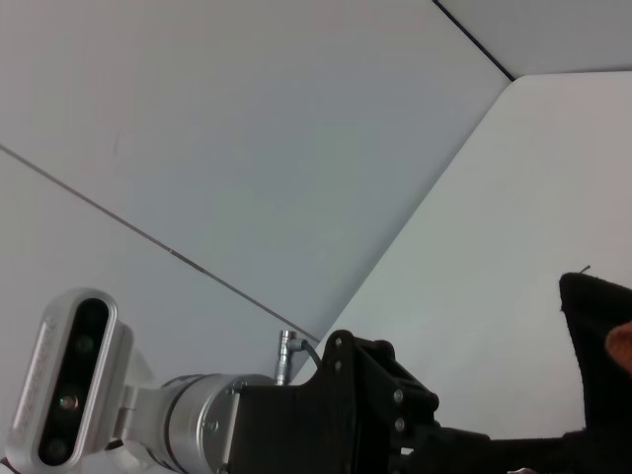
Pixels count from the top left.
**Question:** distance from camera to pixel column 463, row 312? Give it in cm.
**Answer:** 56.2 centimetres

**Question:** Need depth of pixel column 249, row 214 from the camera. Give it in cm.
**Answer:** 72.2 centimetres

**Question:** Using depth, how far is pixel column 336, row 282 from pixel column 17, row 285? Give it in cm.
**Answer:** 37.0 centimetres

**Question:** Say the depth of pixel column 495, row 349. Give it in cm.
**Answer:** 50.4 centimetres

**Question:** Estimate the camera's range to pixel column 17, row 285. Give it in cm.
**Answer:** 65.5 centimetres

**Question:** What distance is there between pixel column 249, row 214 and pixel column 495, row 349? Give it in cm.
**Answer:** 34.2 centimetres

